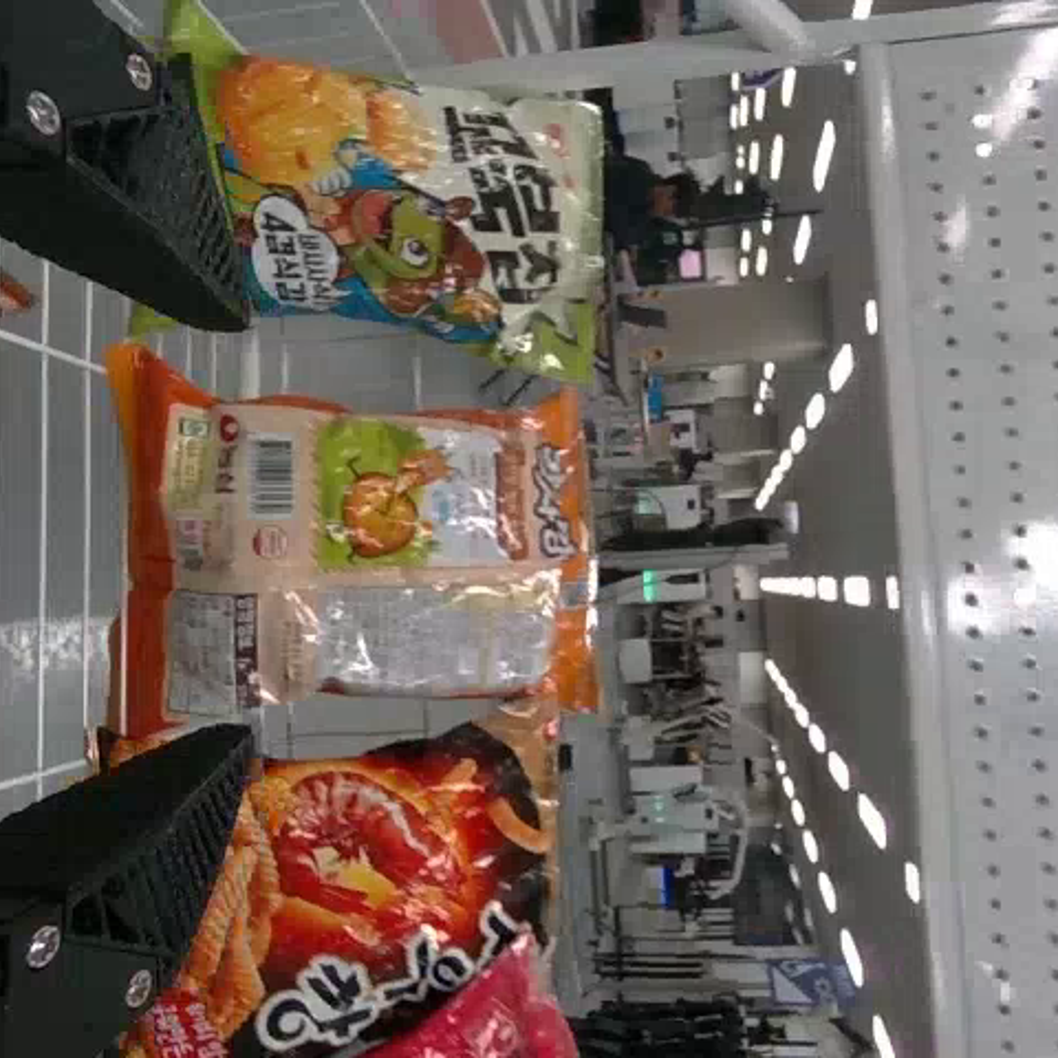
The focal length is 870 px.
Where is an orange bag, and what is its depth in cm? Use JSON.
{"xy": [329, 549], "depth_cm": 37.3}
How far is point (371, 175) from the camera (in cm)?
39.9
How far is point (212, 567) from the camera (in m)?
0.359
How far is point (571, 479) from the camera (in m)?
0.455
